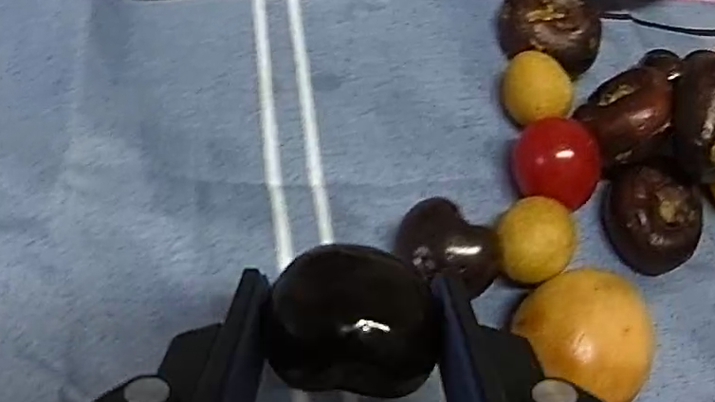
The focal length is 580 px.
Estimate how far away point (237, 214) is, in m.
0.172
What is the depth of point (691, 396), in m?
0.162
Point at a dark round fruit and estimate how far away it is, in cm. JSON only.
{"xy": [350, 319], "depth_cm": 10.3}
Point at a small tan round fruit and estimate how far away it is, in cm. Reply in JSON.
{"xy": [587, 327], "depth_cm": 14.2}
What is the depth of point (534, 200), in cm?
17.0
